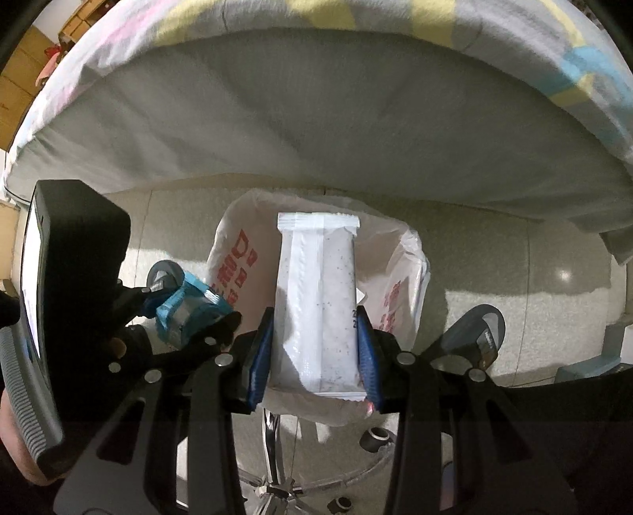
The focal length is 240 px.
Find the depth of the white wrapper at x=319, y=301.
109mm
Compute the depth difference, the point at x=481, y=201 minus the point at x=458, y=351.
-97mm
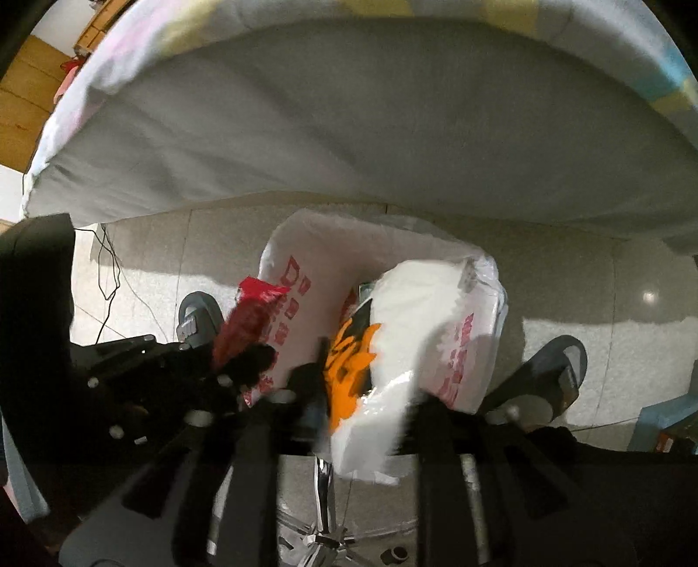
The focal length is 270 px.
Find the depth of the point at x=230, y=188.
271mm
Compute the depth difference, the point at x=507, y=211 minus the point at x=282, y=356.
-88mm
